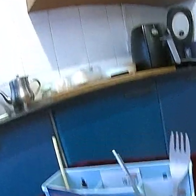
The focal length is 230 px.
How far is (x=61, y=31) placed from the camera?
4.208 feet

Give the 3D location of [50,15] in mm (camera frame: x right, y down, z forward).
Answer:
(-294, -495, 1250)

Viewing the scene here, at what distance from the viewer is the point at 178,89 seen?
40.02 inches

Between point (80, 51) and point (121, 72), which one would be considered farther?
point (80, 51)

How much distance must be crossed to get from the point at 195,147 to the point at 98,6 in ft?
3.493

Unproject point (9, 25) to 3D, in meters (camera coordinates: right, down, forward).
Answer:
(-0.494, -0.423, 1.139)

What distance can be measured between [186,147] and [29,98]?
0.949 meters

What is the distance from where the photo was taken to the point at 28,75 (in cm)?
118.1

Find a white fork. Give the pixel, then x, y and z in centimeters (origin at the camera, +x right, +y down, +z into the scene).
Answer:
(179, 152), at (9.5, 6.2, 24.3)

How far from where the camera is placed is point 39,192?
681mm

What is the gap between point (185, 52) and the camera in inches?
52.99

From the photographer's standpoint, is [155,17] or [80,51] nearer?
[80,51]

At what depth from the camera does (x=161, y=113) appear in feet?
3.140

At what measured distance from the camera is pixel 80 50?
1334 mm

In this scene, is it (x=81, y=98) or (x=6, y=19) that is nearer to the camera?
(x=81, y=98)

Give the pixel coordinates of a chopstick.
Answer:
(60, 163)

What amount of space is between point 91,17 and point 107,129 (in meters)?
0.848

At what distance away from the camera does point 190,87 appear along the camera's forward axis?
1063mm

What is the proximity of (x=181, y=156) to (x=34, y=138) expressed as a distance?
0.542 m
